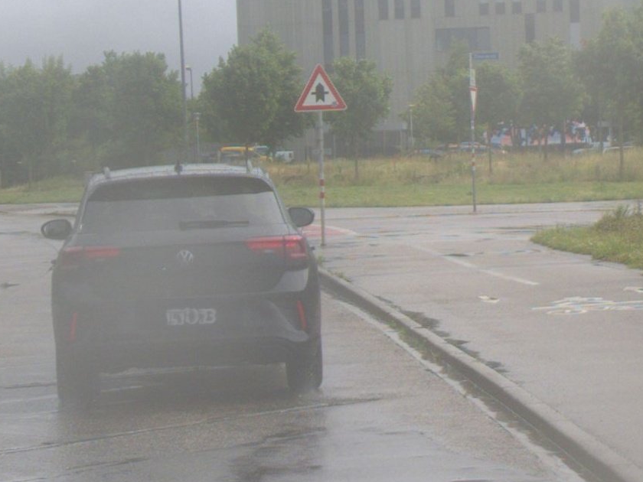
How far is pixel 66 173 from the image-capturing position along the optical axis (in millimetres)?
16326

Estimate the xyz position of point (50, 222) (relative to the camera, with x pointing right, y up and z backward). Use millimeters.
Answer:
(-1681, 116, -16243)

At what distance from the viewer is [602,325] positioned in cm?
2107

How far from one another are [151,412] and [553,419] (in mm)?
2854

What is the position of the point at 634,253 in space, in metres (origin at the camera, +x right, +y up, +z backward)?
(3.81, -0.15, -32.10)

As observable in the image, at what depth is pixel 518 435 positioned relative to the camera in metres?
14.4

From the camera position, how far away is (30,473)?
16.3 meters

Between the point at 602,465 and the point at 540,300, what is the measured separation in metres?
11.8

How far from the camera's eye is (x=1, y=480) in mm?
13231

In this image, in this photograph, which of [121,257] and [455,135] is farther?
[455,135]

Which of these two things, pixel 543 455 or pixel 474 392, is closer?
pixel 543 455

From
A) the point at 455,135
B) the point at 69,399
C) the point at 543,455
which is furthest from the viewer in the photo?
the point at 455,135

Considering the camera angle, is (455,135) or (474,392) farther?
(455,135)

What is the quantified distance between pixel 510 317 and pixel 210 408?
6.90 meters

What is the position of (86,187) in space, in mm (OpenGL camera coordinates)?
(-1474, 333, -16394)

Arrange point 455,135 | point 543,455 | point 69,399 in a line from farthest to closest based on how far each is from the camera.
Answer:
point 455,135 > point 69,399 > point 543,455

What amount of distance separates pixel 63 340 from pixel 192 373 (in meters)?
0.84

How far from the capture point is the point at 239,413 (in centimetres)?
1633

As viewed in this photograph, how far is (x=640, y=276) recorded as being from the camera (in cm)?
2784

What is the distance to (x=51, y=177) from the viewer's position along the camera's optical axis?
16.3 meters

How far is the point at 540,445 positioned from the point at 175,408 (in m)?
3.29

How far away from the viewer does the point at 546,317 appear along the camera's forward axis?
74.0ft

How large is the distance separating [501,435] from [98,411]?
308 cm
